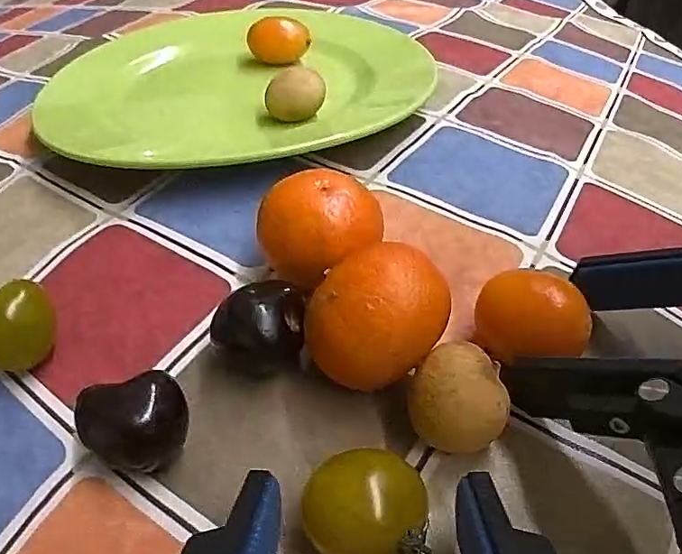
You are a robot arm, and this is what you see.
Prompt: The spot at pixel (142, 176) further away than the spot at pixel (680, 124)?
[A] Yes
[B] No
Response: [B]

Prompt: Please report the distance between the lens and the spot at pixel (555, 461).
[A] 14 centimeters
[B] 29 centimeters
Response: [A]

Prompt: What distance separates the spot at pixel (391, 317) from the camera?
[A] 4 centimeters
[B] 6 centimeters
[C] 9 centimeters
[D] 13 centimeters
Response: [D]

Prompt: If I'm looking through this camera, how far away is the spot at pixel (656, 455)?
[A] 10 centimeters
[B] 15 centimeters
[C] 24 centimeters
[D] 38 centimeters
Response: [A]

